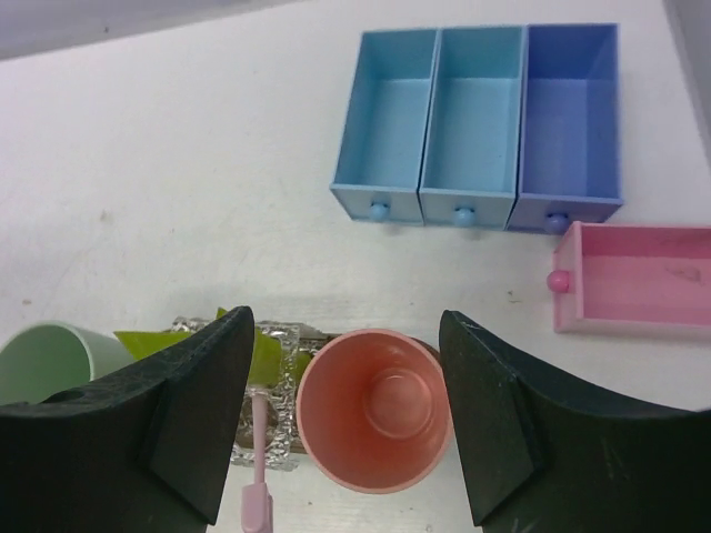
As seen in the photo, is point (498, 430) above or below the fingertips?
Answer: Point (498, 430) appears below the fingertips in the photo.
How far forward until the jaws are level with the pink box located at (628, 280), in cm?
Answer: About 14.7 centimeters, forward only.
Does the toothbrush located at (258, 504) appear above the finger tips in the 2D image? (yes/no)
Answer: No.
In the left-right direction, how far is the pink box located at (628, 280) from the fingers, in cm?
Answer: About 23.8 centimeters right, I think.
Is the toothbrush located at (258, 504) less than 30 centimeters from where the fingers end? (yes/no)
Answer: yes
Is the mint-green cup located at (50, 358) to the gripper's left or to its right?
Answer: Left, I think.
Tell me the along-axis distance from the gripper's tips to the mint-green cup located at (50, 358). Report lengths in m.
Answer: The mint-green cup located at (50, 358): 0.075 meters.
